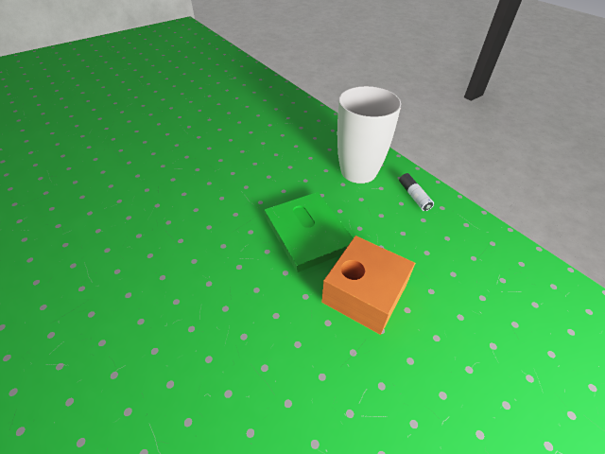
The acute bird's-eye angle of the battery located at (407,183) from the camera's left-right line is 71 degrees.
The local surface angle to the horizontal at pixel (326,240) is 0 degrees.
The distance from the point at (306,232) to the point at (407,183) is 17.6cm.
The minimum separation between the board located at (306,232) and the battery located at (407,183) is 11.8cm.
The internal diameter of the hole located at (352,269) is 2.6cm.
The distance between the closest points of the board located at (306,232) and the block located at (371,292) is 1.1cm.
